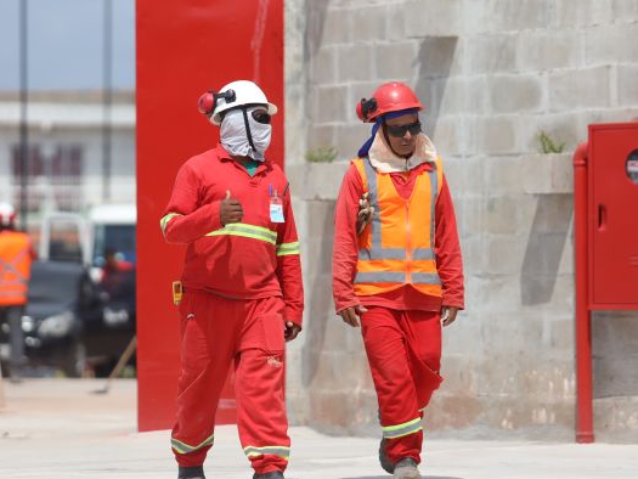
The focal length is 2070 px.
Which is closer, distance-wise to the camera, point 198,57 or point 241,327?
point 241,327

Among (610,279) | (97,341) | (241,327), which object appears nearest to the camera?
(241,327)

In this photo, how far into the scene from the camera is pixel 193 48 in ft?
46.5

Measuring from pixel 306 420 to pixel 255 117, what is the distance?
4.76 meters

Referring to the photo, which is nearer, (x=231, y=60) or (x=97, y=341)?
(x=231, y=60)

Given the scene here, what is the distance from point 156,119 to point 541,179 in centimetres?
278

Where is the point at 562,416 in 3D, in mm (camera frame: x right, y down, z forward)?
(1532, 1115, 13086)

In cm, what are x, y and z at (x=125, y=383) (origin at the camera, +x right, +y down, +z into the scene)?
(-228, 170, 2432)

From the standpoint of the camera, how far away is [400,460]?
10050 millimetres

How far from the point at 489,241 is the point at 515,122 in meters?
0.78

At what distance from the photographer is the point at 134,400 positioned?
2027 centimetres

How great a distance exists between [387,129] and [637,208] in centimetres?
293

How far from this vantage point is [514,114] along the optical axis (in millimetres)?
13294

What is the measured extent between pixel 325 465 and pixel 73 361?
53.9 ft

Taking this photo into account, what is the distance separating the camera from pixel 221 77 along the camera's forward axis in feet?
46.5

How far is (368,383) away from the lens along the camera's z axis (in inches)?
547

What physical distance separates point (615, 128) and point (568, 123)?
45cm

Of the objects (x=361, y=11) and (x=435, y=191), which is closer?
(x=435, y=191)

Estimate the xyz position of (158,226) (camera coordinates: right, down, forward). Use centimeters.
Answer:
(-110, -9, 1414)

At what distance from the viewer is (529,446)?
12790 millimetres

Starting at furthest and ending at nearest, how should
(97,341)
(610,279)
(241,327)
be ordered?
(97,341) → (610,279) → (241,327)

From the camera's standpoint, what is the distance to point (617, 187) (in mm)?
12773

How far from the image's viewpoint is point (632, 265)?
12.7 m
